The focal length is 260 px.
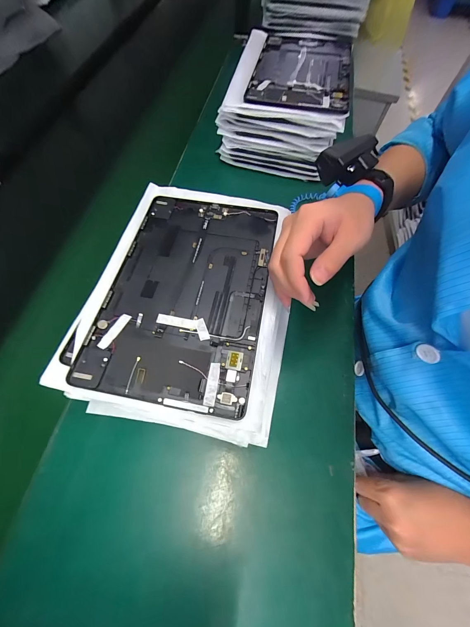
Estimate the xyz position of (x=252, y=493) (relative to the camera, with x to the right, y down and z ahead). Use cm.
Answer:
(1.9, 19.3, 28.3)

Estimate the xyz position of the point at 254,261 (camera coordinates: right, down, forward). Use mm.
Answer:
(22, -61, 309)

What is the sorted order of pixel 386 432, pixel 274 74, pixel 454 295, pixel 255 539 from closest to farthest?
pixel 454 295 → pixel 255 539 → pixel 386 432 → pixel 274 74

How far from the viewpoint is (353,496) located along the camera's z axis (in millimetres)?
280

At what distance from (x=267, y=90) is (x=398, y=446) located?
571 millimetres

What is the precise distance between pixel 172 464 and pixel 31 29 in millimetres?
1114

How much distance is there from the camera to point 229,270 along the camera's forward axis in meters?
0.305

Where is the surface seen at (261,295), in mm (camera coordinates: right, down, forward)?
(28, -19, 286)

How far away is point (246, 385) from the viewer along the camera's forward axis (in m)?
0.241

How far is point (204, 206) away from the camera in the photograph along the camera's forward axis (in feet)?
1.139

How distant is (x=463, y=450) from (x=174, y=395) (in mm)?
254

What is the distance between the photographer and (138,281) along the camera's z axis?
29.7cm

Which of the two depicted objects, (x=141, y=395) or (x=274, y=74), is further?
(x=274, y=74)

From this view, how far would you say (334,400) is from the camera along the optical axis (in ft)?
1.078

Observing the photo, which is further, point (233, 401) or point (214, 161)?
point (214, 161)

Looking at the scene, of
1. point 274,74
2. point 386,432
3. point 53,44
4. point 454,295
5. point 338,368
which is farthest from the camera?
point 53,44

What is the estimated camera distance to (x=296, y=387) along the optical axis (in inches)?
13.05

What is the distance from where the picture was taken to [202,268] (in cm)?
30.5

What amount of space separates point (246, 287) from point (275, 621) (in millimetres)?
319

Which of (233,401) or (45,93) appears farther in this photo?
(45,93)

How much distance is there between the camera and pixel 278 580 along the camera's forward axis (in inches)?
10.11

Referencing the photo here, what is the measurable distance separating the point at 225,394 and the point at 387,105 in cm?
141.8

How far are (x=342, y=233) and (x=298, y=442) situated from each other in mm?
231
